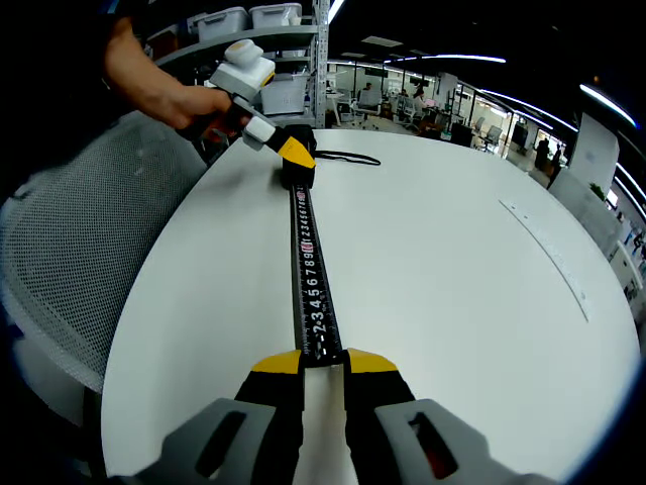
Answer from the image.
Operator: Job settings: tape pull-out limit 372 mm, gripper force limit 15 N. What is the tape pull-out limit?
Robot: 372 mm
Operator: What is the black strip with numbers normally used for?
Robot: It is a tape measure, used for measuring lengths.
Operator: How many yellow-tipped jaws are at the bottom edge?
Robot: There are two yellow-tipped jaws at the bottom edge.
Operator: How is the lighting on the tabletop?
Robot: Bright and fairly even.
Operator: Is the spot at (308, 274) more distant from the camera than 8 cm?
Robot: yes
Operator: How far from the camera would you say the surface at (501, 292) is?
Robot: 16 cm
